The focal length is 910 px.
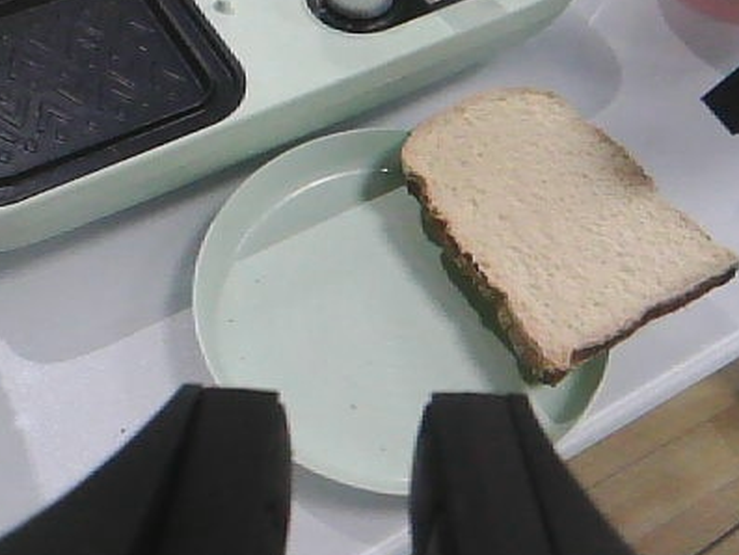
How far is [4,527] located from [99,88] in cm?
18.8

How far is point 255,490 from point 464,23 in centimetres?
37.6

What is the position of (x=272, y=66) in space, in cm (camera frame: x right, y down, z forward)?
(-4.4, -9.6, 41.1)

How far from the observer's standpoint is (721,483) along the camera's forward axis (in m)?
1.244

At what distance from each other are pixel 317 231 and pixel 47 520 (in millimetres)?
353

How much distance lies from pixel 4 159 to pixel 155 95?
0.227 ft

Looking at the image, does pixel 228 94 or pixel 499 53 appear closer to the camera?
pixel 228 94

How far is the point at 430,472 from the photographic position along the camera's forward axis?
0.327ft

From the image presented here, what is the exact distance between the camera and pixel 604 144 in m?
0.428

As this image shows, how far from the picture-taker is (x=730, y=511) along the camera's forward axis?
122.6cm

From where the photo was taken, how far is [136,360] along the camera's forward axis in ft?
1.307

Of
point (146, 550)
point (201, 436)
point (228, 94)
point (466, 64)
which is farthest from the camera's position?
point (466, 64)

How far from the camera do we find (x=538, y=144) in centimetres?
42.4

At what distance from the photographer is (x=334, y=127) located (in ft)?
1.524

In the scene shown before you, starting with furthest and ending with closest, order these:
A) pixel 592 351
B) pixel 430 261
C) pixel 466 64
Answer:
pixel 466 64 → pixel 430 261 → pixel 592 351

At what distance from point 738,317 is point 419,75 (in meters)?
0.190

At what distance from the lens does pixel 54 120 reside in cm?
39.3

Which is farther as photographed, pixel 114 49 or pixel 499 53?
pixel 499 53

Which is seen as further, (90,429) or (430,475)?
(90,429)

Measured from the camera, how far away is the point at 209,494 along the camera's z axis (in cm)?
9.3

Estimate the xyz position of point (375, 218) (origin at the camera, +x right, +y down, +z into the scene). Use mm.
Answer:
(3, -28, 438)

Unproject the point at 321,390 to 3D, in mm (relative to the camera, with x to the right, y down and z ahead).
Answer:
(-21, 48, 390)

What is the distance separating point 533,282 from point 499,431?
0.928ft
